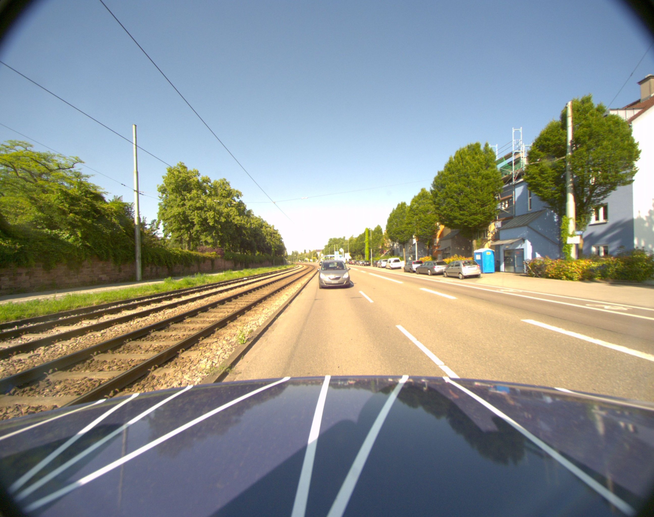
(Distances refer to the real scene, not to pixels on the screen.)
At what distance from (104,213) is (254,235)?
41.1 m

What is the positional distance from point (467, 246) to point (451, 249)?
2039mm

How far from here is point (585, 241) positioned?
16.3 metres

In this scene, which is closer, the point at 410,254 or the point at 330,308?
the point at 330,308

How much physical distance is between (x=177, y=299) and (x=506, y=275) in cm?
2399

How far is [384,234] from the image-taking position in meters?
64.1

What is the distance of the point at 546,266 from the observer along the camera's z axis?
1492 centimetres

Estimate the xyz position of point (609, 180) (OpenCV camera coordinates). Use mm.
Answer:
(15142, -4346, 12345)

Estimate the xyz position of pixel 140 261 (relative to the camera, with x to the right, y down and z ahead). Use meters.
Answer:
(-14.31, 0.03, 17.54)

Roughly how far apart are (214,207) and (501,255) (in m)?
34.2

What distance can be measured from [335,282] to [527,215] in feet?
62.3

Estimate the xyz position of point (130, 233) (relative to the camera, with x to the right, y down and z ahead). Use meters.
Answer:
(-14.47, -2.01, 16.77)

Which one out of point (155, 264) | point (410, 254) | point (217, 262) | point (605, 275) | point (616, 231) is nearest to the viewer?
point (605, 275)

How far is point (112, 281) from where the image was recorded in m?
15.3

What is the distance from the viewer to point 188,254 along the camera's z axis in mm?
24163

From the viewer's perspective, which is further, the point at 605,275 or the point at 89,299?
the point at 605,275

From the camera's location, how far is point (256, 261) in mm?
51588

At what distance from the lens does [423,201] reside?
34.7m

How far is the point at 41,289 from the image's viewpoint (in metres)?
11.4

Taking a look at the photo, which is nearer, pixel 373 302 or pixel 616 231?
pixel 373 302

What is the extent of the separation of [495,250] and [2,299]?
3578 cm

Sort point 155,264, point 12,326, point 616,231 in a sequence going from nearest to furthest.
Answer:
point 12,326 < point 616,231 < point 155,264

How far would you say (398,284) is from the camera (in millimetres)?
14157
